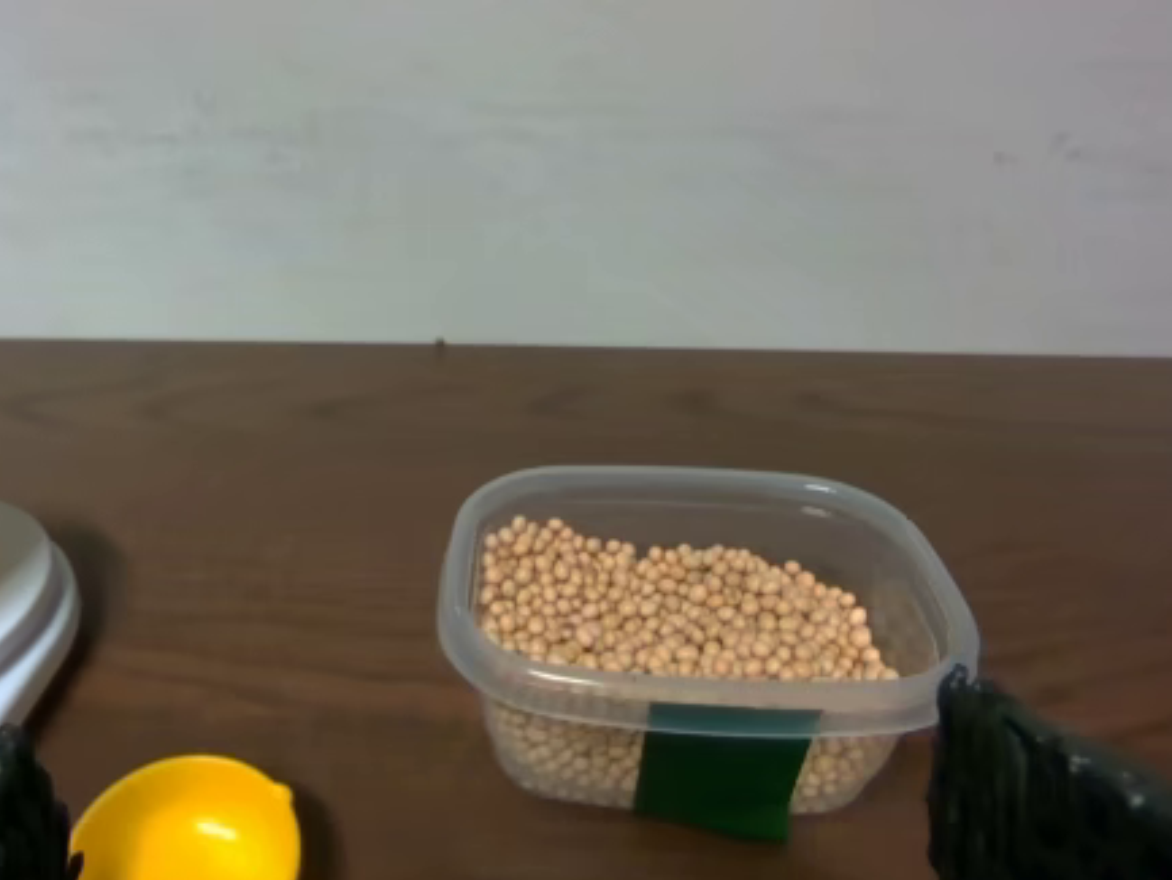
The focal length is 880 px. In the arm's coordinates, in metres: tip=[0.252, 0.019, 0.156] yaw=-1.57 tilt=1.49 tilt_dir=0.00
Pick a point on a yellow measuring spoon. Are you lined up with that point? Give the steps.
Yellow measuring spoon: pixel (188, 835)
Going straight down, the gripper lands: below the picture
Error right in the picture ≈ -0.080 m
Error up in the picture ≈ 0.107 m
Picture right, in the arm's axes = (cos(yaw), sin(yaw)) = (cos(-1.57), sin(-1.57)) = (0.001, -1.000)
Picture up, in the arm's axes = (-sin(yaw), cos(yaw)) = (1.000, 0.001)
Move = error right × picture right + error up × picture up = -0.080 × (0.001, -1.000) + 0.107 × (1.000, 0.001) = (0.107, 0.080) m
Goal = tip + move = (0.252, 0.019) + (0.107, 0.080) = (0.359, 0.099) m
Distance to move = √(0.107² + 0.080²) = 0.134 m
Lined up (within 0.02 m)? 0.134 ≥ 0.02, so no
